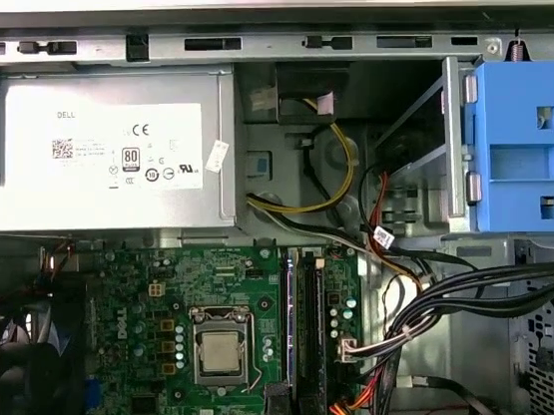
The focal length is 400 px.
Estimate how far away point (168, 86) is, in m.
0.195
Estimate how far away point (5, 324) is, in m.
0.203
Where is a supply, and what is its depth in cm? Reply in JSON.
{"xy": [101, 150], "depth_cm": 19.5}
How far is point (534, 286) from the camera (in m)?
0.333
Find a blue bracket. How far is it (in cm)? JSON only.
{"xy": [516, 140], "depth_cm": 18.4}
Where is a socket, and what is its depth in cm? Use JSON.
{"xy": [222, 355], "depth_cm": 32.8}
